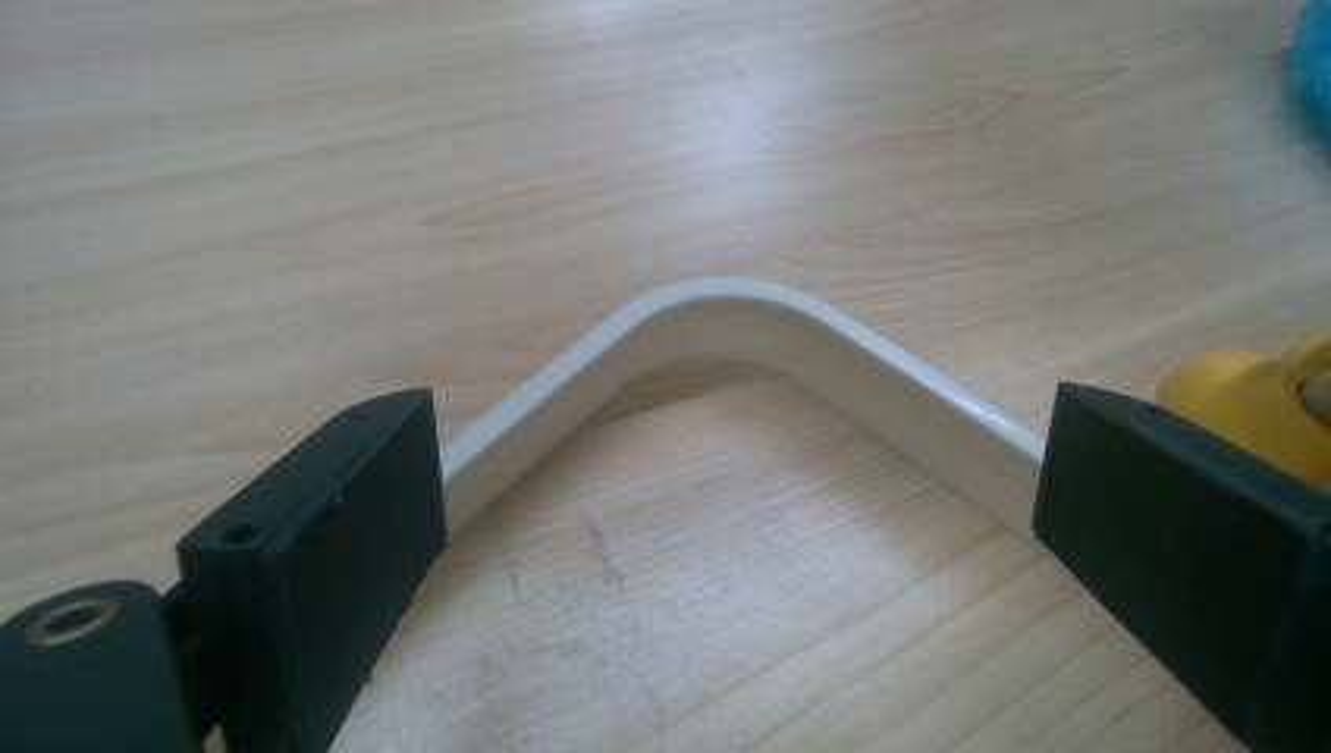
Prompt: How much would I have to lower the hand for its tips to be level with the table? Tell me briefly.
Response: The drop is 5.9 cm.

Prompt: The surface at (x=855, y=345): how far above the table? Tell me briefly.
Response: Its height is 3.2 cm.

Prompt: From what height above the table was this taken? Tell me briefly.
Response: The camera is at 15.4 cm.

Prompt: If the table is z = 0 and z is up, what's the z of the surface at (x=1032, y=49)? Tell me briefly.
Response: Its height is 0.0 cm.

